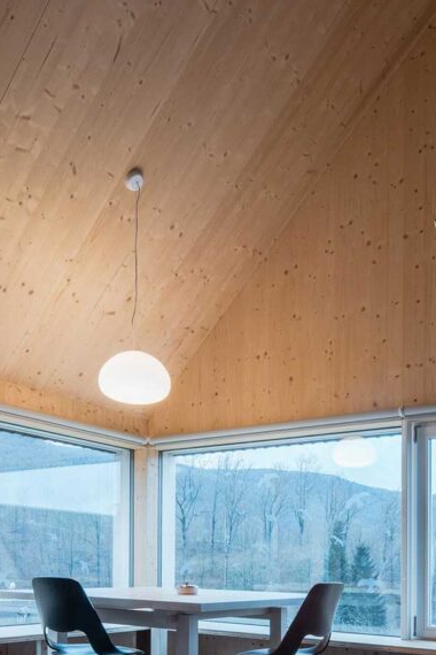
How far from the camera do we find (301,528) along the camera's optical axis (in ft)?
21.0

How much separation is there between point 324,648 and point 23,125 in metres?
2.97

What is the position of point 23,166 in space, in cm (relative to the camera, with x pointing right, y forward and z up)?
(-99, 485, 82)

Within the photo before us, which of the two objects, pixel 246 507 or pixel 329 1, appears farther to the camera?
pixel 246 507

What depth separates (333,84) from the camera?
582 centimetres

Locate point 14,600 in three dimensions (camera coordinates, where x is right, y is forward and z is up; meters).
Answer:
(-1.30, 6.05, -1.74)

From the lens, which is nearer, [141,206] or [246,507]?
[141,206]

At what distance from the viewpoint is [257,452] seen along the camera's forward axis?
668 centimetres

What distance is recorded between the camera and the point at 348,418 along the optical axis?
6008mm

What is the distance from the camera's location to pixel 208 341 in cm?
685

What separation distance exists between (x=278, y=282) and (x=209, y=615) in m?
2.63

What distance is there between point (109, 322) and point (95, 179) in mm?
1262

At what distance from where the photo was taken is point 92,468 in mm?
6925

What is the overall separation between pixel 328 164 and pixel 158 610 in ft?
10.2

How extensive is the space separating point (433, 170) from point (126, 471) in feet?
10.3

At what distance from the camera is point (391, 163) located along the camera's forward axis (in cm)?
603

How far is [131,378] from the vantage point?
5.14 m

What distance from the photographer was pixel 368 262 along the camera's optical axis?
6071mm

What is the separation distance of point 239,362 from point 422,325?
143 centimetres

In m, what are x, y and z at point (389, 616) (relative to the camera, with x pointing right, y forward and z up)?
(1.04, 5.82, -1.76)

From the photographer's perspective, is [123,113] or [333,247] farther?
[333,247]
